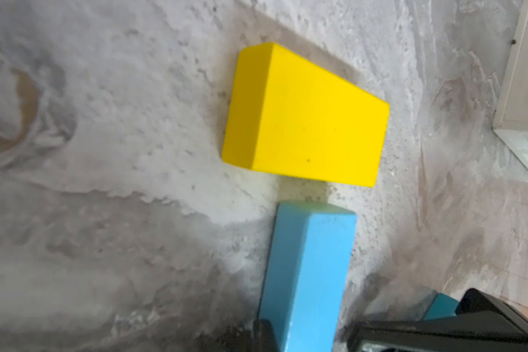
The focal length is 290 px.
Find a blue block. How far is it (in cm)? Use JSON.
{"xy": [313, 237], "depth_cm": 9.1}
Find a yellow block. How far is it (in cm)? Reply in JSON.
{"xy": [307, 126], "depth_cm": 8.2}
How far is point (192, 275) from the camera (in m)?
0.084
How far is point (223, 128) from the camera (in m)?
0.082
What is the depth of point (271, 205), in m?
0.098
